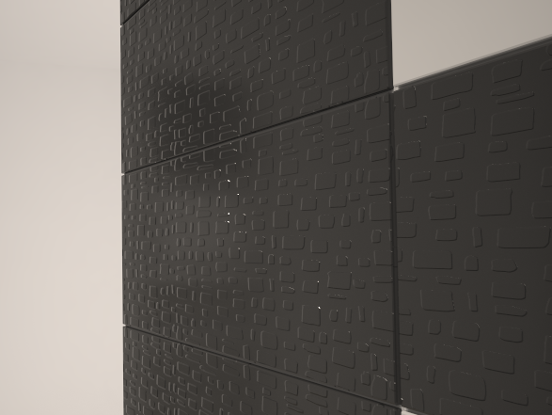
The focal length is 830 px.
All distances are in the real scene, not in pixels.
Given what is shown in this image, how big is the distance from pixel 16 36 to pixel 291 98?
4335 millimetres

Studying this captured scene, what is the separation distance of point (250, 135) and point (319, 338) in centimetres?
29

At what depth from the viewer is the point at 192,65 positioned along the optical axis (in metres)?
1.21

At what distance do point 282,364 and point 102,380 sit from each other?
5.00 meters

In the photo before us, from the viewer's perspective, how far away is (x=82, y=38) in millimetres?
4953

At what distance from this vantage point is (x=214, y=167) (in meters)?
1.12

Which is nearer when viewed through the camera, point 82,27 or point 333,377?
point 333,377

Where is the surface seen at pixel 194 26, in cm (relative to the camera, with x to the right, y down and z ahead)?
(-12, -26, 120)

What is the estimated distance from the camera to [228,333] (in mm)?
1077

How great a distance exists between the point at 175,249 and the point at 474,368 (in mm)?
698

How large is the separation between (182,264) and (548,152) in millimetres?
747

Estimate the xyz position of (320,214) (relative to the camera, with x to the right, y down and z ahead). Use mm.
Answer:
(45, 7, 861)

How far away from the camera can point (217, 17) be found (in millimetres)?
1117

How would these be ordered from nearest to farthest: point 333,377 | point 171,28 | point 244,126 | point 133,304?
point 333,377 < point 244,126 < point 171,28 < point 133,304

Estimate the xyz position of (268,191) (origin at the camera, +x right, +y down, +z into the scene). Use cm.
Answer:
(-1, -2, 97)

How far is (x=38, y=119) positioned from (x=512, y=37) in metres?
5.30

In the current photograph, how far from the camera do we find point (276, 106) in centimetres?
95

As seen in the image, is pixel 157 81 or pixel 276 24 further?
pixel 157 81

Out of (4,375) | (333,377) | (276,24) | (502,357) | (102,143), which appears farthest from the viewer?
(102,143)

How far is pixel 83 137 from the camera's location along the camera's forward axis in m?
5.71

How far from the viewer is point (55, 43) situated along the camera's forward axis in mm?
5074

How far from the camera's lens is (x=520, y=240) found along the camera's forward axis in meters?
0.60

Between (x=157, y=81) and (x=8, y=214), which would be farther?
(x=8, y=214)
